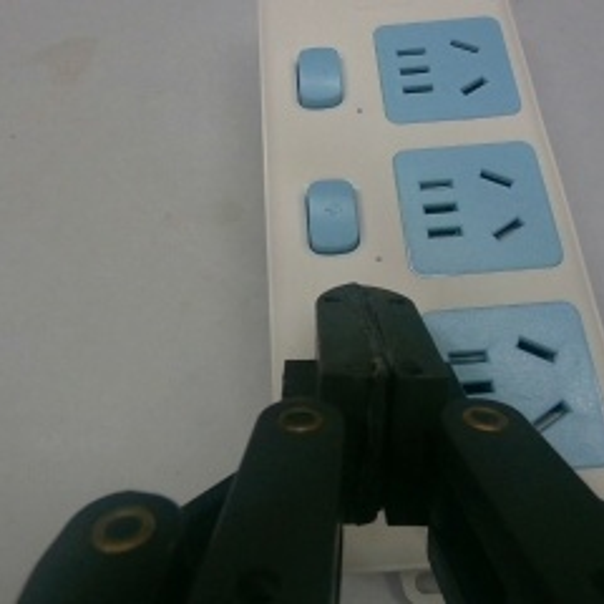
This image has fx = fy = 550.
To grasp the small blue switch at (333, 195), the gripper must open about 1.1cm.
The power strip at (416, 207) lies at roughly 12.6cm from the camera.
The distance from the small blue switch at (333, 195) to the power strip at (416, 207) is 1.9cm.
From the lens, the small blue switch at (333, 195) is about 12.7cm away.
